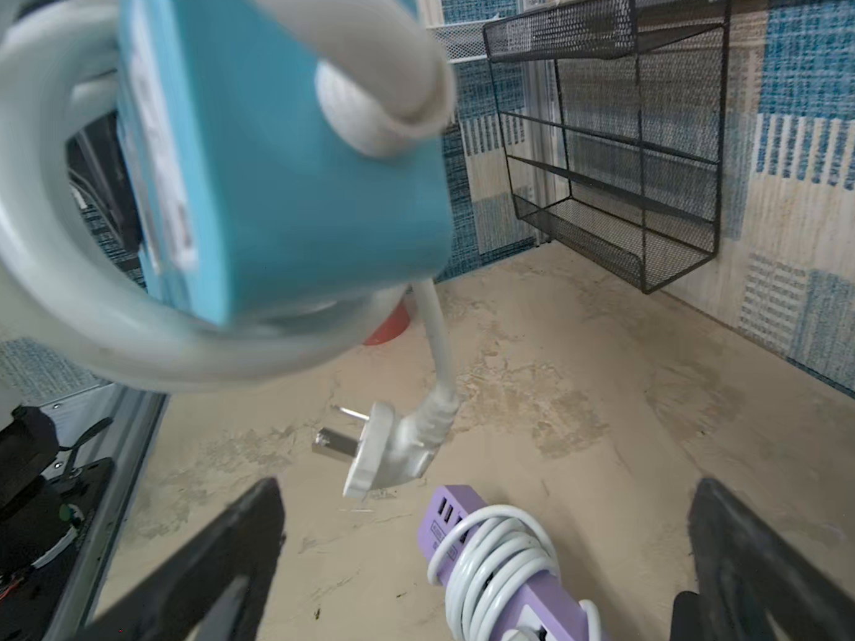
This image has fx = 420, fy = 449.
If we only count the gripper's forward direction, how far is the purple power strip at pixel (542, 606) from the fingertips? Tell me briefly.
About 3.1 in, forward only.
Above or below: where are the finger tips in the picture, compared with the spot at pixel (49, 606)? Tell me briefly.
The finger tips appear above the spot at pixel (49, 606) in the picture.
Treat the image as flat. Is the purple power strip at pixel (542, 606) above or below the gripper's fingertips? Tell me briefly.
The purple power strip at pixel (542, 606) appears below the gripper's fingertips in the image.
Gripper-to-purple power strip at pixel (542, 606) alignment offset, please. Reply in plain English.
1.2 in to the right and 7.6 in down to line up with the purple power strip at pixel (542, 606).
